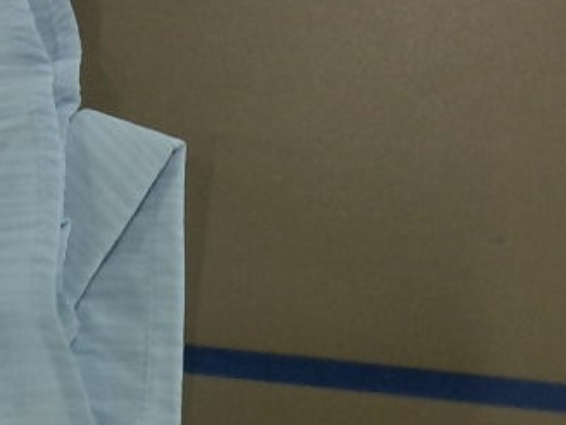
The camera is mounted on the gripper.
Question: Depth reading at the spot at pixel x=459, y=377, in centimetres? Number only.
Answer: 26.9

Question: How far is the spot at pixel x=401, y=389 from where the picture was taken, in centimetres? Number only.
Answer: 26.6

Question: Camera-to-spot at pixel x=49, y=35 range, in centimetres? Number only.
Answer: 27.7

